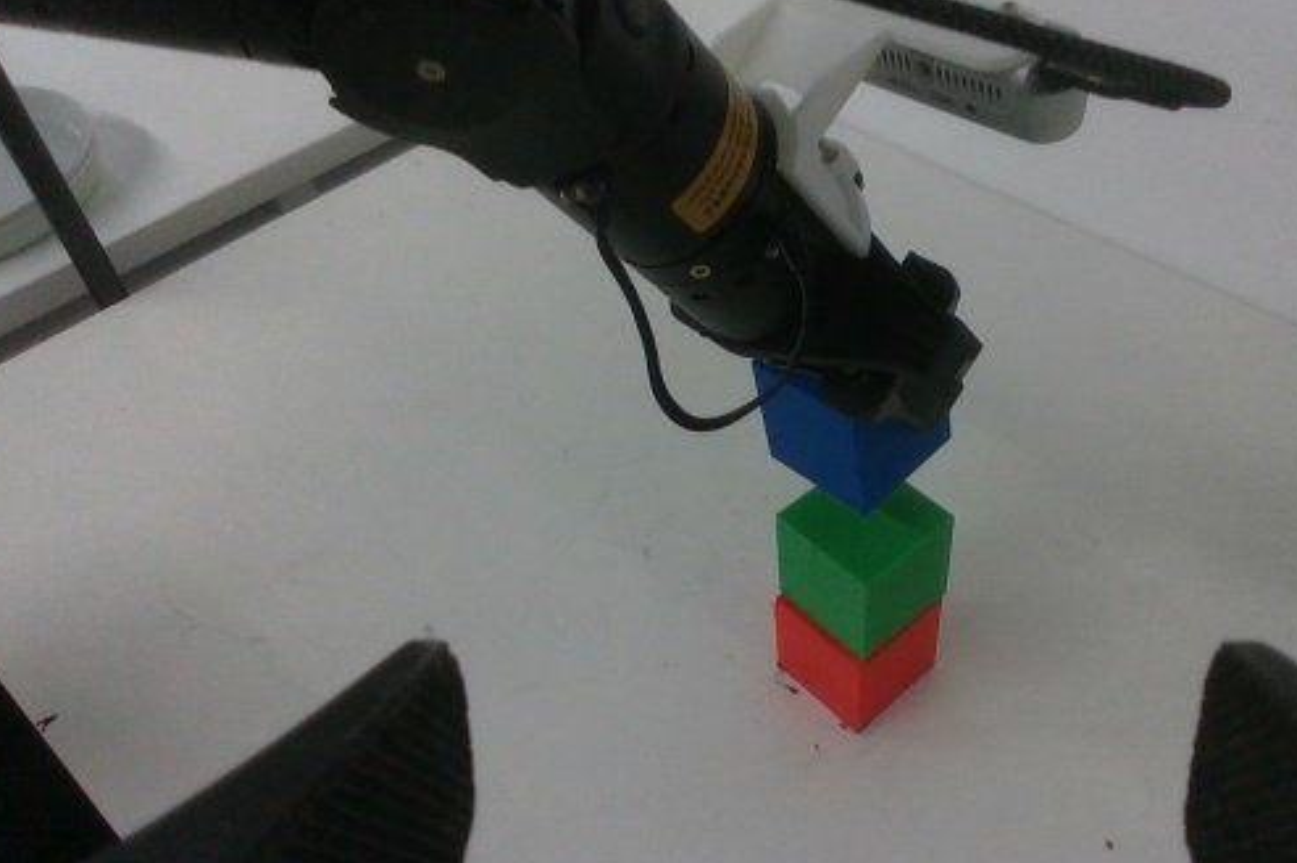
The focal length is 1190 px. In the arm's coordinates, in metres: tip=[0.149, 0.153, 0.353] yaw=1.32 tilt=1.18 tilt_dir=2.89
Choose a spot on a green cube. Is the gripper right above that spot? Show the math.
Green cube: at (861, 561)
Where the gripper would land: below the image
Gap right in the image ≈ 0.027 m
Gap up in the image ≈ 0.224 m
Image right, in the arm's axes = (cos(yaw), sin(yaw)) = (cos(1.32), sin(1.32)) = (0.248, 0.969)
Image up, in the arm's axes = (-sin(yaw), cos(yaw)) = (-0.969, 0.248)
Move = gap right · image right + gap up · image up = 0.027 · (0.248, 0.969) + 0.224 · (-0.969, 0.248) = (-0.210, 0.082) m
Goal = tip + move = (0.149, 0.153) + (-0.210, 0.082) = (-0.061, 0.235) m
Length of the move = √((-0.210)² + 0.082²) = 0.225 m
Lined up (within 0.02 m)? 0.225 ≥ 0.02, so no
